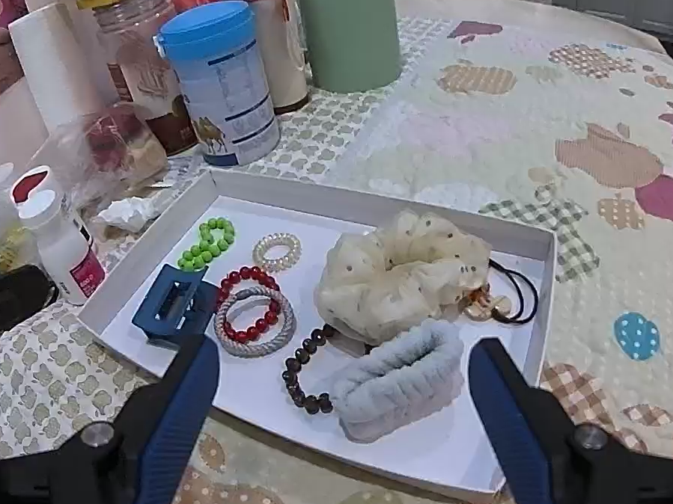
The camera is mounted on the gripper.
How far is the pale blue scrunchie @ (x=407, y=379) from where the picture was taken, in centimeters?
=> The pale blue scrunchie @ (x=407, y=379) lies at roughly 24.3 cm from the camera.
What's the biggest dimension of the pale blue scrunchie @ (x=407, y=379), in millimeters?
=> Measured along its longest side, the pale blue scrunchie @ (x=407, y=379) is about 79 mm.
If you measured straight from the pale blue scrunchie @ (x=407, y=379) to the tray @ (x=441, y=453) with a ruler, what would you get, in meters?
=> The straight-line distance between the pale blue scrunchie @ (x=407, y=379) and the tray @ (x=441, y=453) is 0.058 m.
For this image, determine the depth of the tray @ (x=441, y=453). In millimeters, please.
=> In camera coordinates, the tray @ (x=441, y=453) has a depth of 249 mm.
